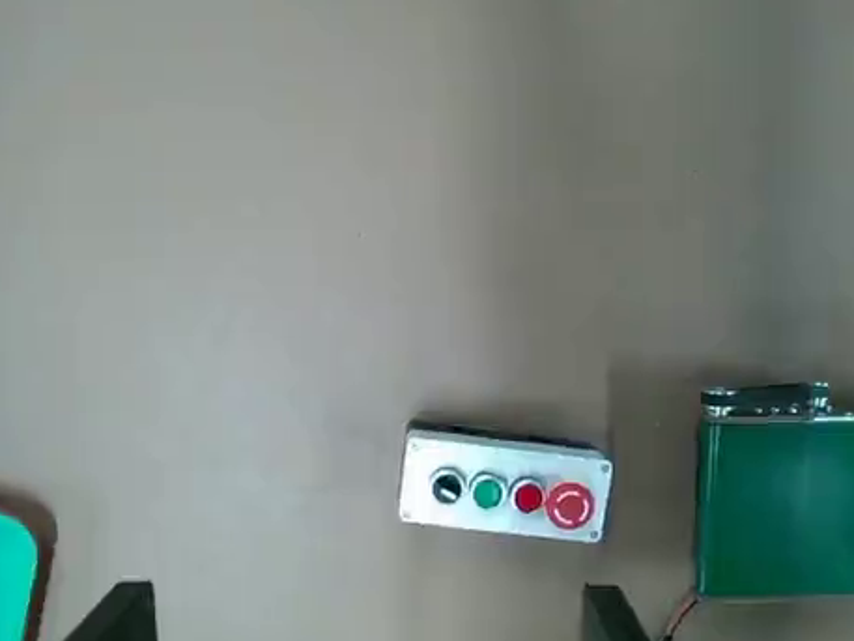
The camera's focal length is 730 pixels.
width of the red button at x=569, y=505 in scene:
0.037 m
